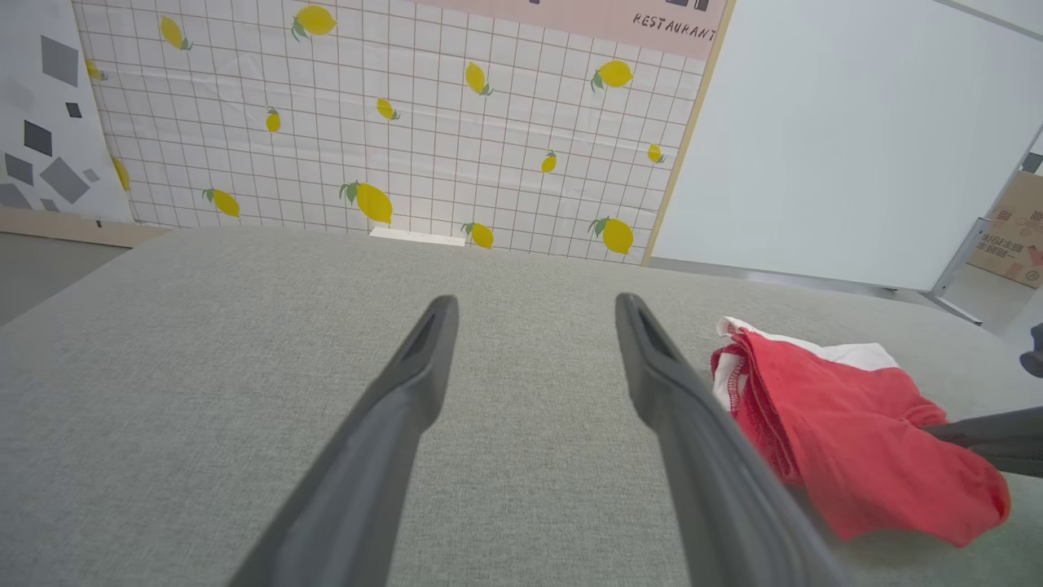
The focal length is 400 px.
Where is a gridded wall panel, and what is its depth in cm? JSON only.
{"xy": [367, 163], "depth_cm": 87.5}
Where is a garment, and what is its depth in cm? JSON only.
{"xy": [847, 433], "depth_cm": 21.0}
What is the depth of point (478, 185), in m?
0.91
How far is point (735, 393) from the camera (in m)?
0.25
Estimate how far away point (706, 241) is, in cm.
116.5
